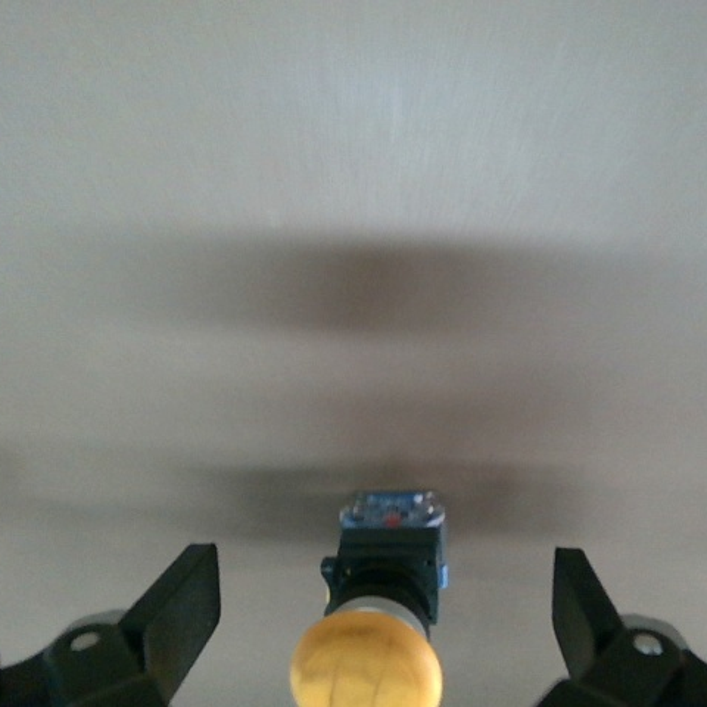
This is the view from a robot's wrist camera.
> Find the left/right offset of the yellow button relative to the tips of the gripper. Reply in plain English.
0.6 centimeters left.
